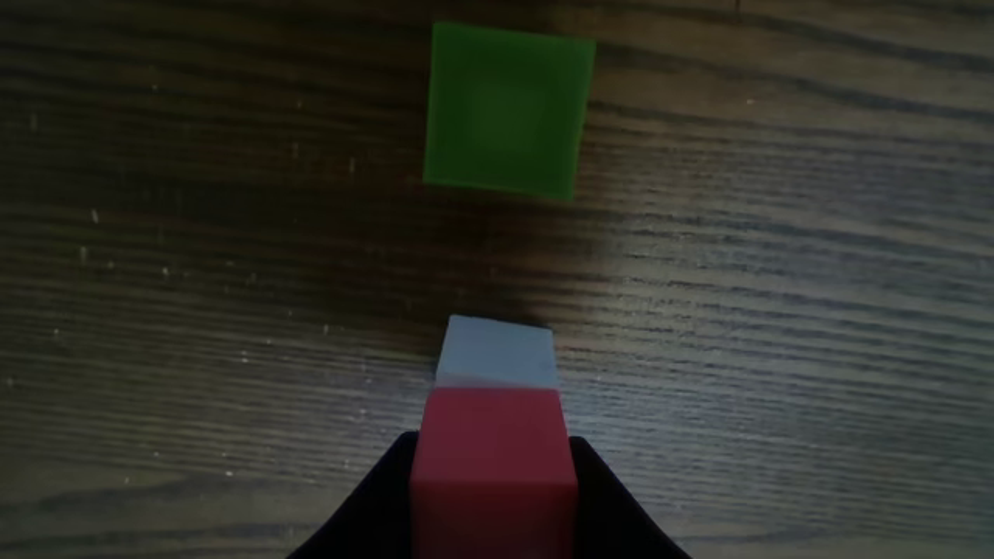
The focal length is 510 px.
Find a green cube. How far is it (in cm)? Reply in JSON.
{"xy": [508, 76], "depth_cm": 8.2}
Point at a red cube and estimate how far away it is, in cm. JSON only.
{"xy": [491, 474], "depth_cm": 7.5}
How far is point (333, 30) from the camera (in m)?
0.10
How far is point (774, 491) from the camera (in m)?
0.14
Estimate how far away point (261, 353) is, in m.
0.13
